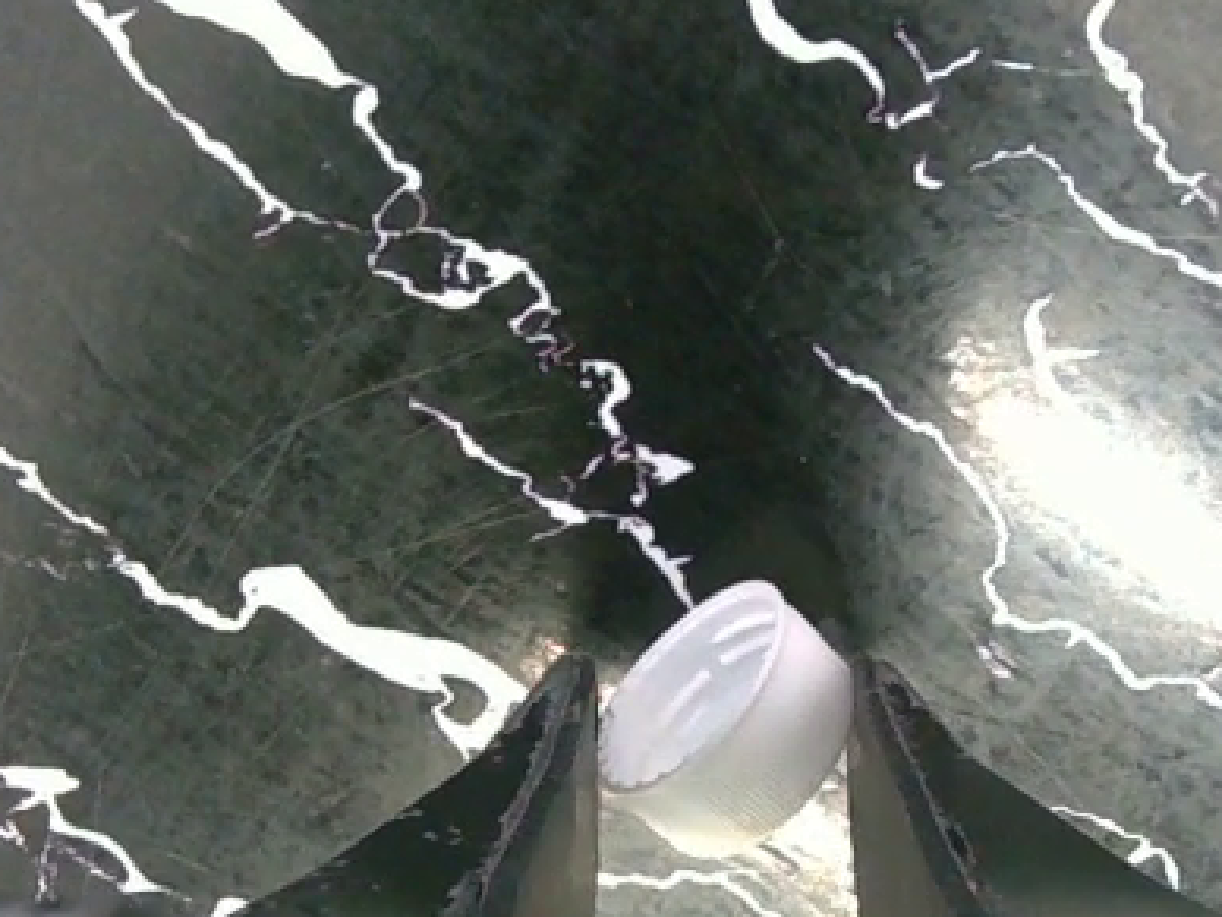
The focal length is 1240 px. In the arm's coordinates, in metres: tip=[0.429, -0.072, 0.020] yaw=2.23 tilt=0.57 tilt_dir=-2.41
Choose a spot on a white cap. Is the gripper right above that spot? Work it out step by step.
White cap: pixel (722, 729)
Where the gripper would land: (731, 690)
Offset right in the picture ≈ 0.000 m
Offset up in the picture ≈ 0.005 m (measured parallel to the ground, though from here the point appears below the landing spot)
Picture right, in the arm's axes = (cos(yaw), sin(yaw)) = (cos(2.23), sin(2.23)) = (-0.612, 0.790)
Picture up, in the arm's axes = (-sin(yaw), cos(yaw)) = (-0.790, -0.612)
Move = offset right × picture right + offset up × picture up = 0.000 × (-0.612, 0.790) + 0.005 × (-0.790, -0.612) = (-0.004, -0.003) m
Target = tip + move = (0.429, -0.072) + (-0.004, -0.003) = (0.425, -0.075) m
Distance to move = √((-0.004)² + (-0.003)²) = 0.005 m
Lined up (within 0.02 m)? 0.005 < 0.02, so yes
